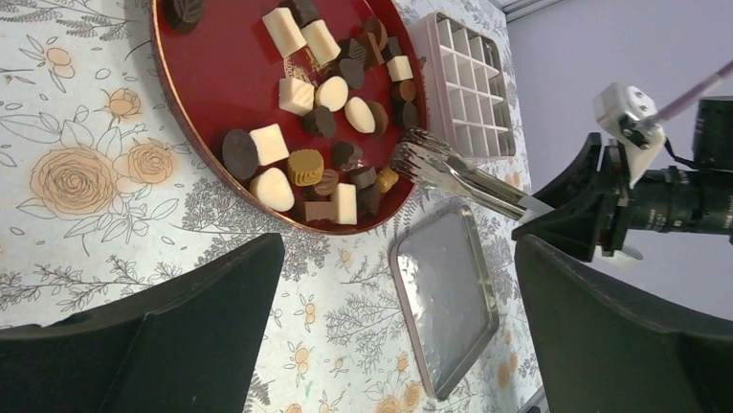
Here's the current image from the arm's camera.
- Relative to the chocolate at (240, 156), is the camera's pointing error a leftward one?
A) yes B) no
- B
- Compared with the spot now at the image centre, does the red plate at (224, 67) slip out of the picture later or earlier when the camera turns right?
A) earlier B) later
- A
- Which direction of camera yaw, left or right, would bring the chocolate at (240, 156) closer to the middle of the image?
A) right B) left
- B
